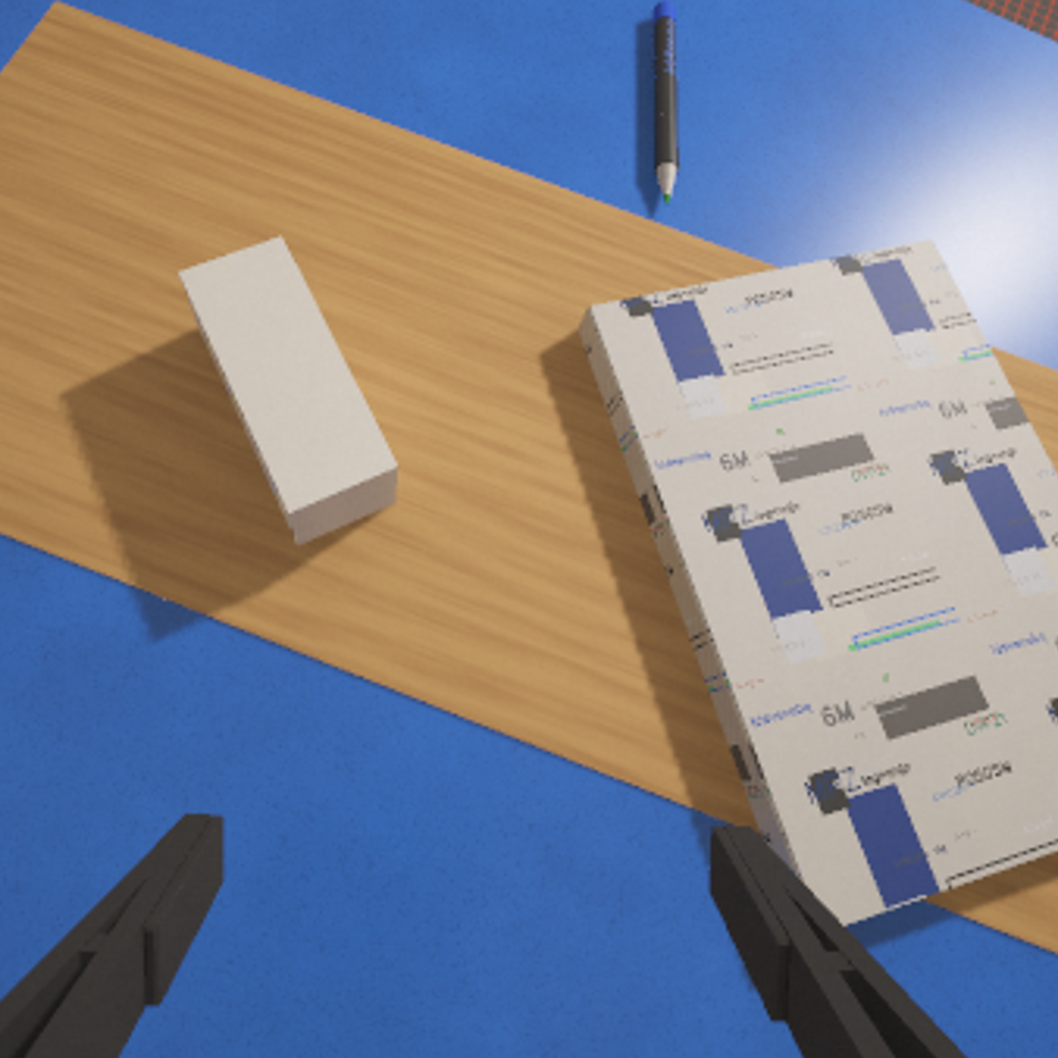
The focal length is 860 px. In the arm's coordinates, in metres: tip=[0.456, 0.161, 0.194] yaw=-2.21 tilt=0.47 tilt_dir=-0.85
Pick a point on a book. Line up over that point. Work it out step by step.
Book: at (884, 580)
Going straight down, the gripper lands at: (414, 824)
Gap right in the image ≈ 0.149 m
Gap up in the image ≈ 0.077 m
Image right, in the arm's axes = (cos(yaw), sin(yaw)) = (cos(-2.21), sin(-2.21)) = (-0.597, -0.803)
Image up, in the arm's axes = (-sin(yaw), cos(yaw)) = (0.803, -0.597)
Move = gap right × image right + gap up × image up = 0.149 × (-0.597, -0.803) + 0.077 × (0.803, -0.597) = (-0.027, -0.166) m
Goal = tip + move = (0.456, 0.161) + (-0.027, -0.166) = (0.429, -0.005) m
Length of the move = √((-0.027)² + (-0.166)²) = 0.168 m
Lined up before moving (within 0.02 m)? 0.168 ≥ 0.02, so no
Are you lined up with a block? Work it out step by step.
Block: at (292, 389)
Going straight down, the gripper lands at: (414, 824)
Gap right in the image ≈ -0.043 m
Gap up in the image ≈ 0.124 m
Image right, in the arm's axes = (cos(yaw), sin(yaw)) = (cos(-2.21), sin(-2.21)) = (-0.597, -0.803)
Image up, in the arm's axes = (-sin(yaw), cos(yaw)) = (0.803, -0.597)
Move = gap right × image right + gap up × image up = -0.043 × (-0.597, -0.803) + 0.124 × (0.803, -0.597) = (0.125, -0.039) m
Goal = tip + move = (0.456, 0.161) + (0.125, -0.039) = (0.581, 0.122) m
Length of the move = √(0.125² + (-0.039)²) = 0.131 m
Lined up (within 0.02 m)? 0.131 ≥ 0.02, so no
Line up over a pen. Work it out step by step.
Pen: at (665, 98)
Going straight down, the gripper lands at: (414, 824)
Gap right in the image ≈ 0.092 m
Gap up in the image ≈ 0.277 m
Image right, in the arm's axes = (cos(yaw), sin(yaw)) = (cos(-2.21), sin(-2.21)) = (-0.597, -0.803)
Image up, in the arm's axes = (-sin(yaw), cos(yaw)) = (0.803, -0.597)
Move = gap right × image right + gap up × image up = 0.092 × (-0.597, -0.803) + 0.277 × (0.803, -0.597) = (0.168, -0.239) m
Goal = tip + move = (0.456, 0.161) + (0.168, -0.239) = (0.624, -0.078) m
Length of the move = √(0.168² + (-0.239)²) = 0.292 m
Lined up before moving (within 0.02 m)? 0.292 ≥ 0.02, so no
